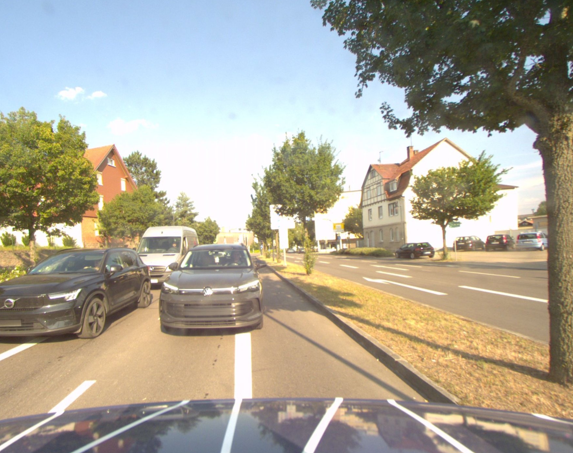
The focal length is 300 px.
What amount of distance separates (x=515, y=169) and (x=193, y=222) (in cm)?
4199

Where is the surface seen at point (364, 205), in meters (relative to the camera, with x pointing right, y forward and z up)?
(10.74, 45.46, 2.84)

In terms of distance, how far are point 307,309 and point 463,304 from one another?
401cm

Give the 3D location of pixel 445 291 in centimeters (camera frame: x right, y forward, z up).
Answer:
(494, 1029, -213)

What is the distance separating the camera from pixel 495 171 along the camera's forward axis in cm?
2225

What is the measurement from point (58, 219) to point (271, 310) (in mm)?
15235

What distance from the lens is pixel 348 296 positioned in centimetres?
878

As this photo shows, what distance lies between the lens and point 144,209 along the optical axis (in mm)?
23169

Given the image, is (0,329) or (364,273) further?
(364,273)

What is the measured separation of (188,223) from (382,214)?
29080 mm

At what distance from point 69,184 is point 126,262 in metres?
10.1

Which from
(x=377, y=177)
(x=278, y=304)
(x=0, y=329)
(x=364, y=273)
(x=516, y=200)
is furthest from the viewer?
(x=516, y=200)

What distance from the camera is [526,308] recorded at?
7786 millimetres

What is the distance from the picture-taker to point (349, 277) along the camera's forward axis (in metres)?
15.0

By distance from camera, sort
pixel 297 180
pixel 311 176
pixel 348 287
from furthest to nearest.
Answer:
pixel 297 180, pixel 311 176, pixel 348 287

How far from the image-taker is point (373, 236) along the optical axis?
43526 millimetres

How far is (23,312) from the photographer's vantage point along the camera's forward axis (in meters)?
3.77

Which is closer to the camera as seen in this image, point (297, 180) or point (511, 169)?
point (297, 180)

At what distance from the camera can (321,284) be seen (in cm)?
1170

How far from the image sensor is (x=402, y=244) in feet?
119

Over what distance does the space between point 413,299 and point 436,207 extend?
1775cm

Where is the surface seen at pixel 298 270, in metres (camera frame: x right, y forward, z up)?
(0.58, 18.42, -2.69)

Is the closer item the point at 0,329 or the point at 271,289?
the point at 0,329
